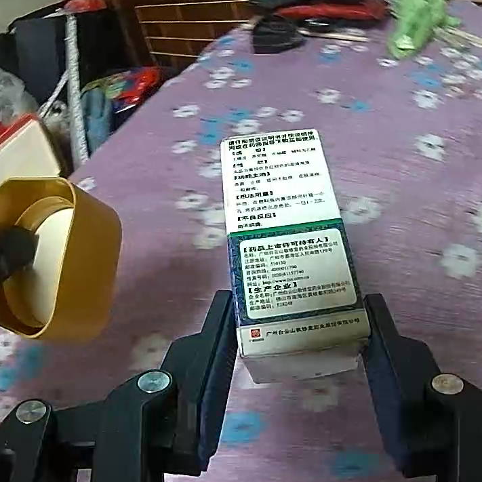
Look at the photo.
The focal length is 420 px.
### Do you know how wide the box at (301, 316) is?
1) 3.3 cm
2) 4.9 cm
1

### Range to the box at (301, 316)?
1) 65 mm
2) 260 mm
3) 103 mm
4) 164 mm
3

